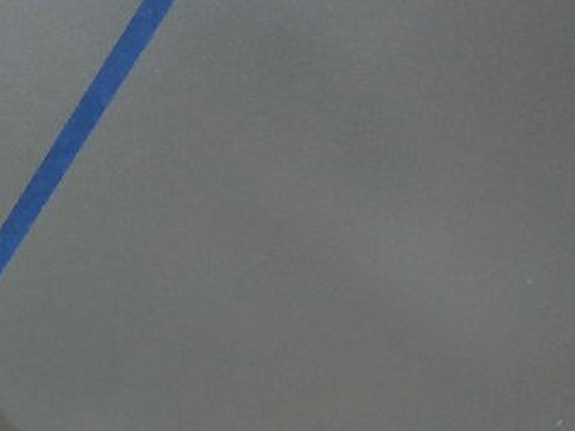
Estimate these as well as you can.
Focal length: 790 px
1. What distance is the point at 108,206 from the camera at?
The point at 108,206 sits about 29.8 cm away.
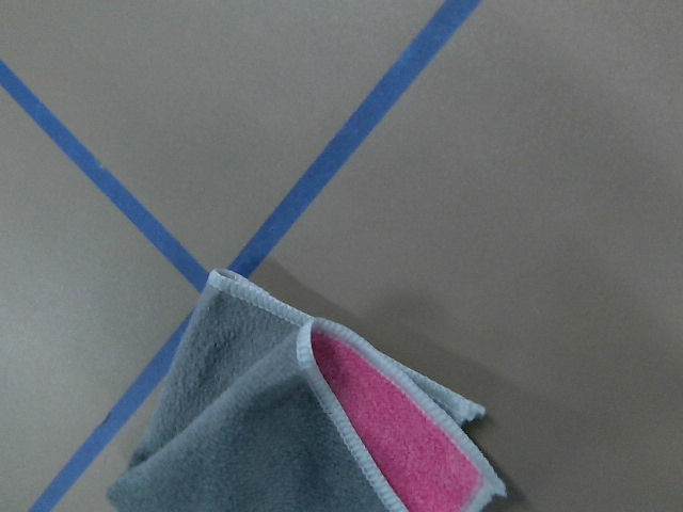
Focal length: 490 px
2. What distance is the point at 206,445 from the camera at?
The point at 206,445 sits about 18.6 cm away.
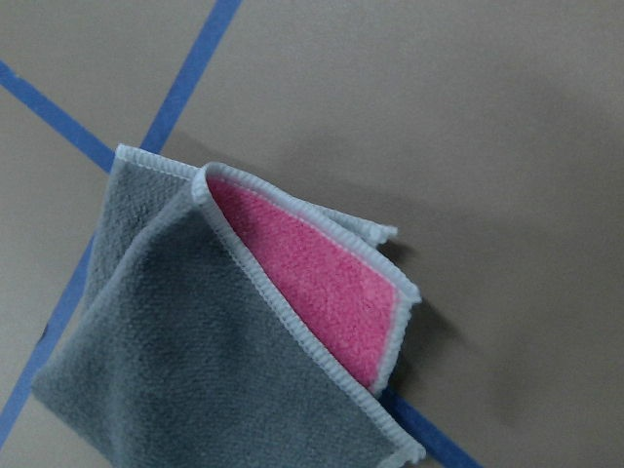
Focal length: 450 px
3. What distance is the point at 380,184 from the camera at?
The point at 380,184 sits about 16.0 cm away.
